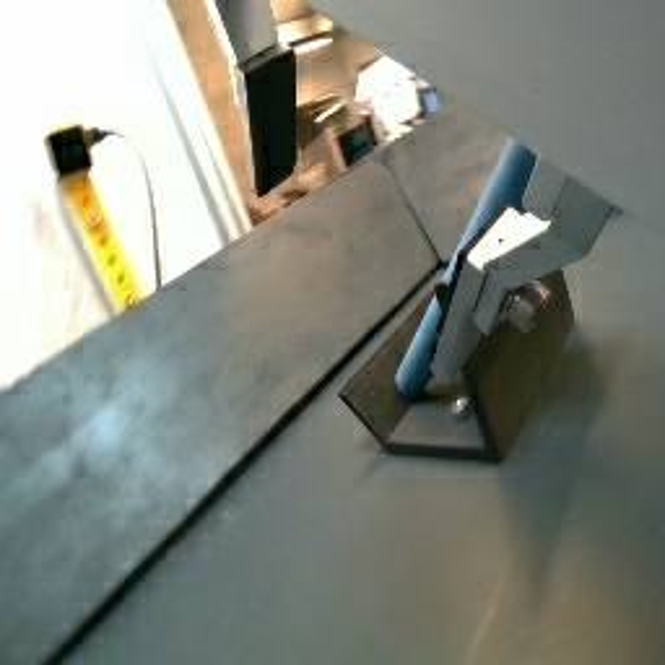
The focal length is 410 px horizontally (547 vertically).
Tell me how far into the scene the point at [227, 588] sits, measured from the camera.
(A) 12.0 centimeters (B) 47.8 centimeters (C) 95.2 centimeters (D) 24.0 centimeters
D
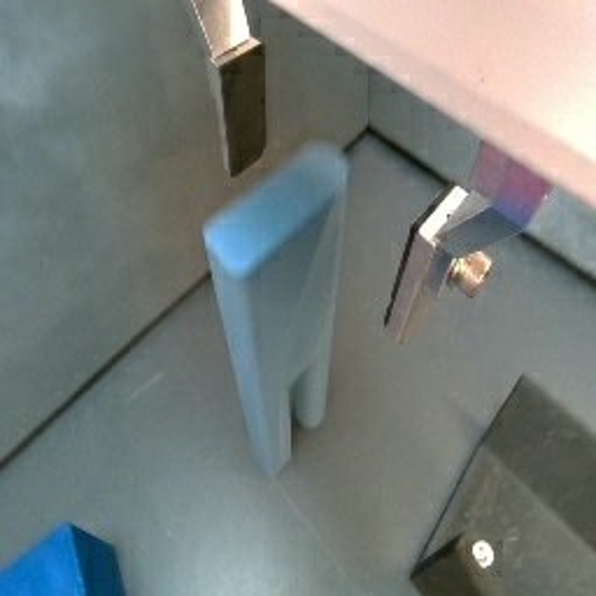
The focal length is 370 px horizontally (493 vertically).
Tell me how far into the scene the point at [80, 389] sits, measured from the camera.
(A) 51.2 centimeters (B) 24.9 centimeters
B
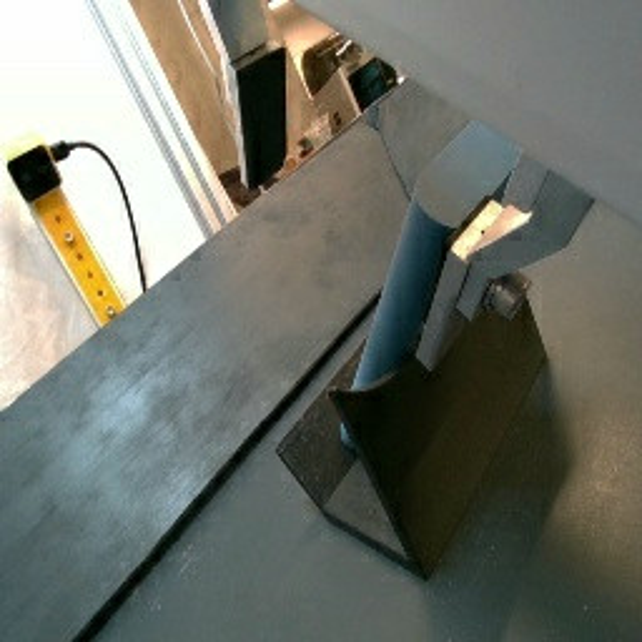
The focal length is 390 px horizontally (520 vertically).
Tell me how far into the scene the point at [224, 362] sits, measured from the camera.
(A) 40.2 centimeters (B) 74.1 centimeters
A
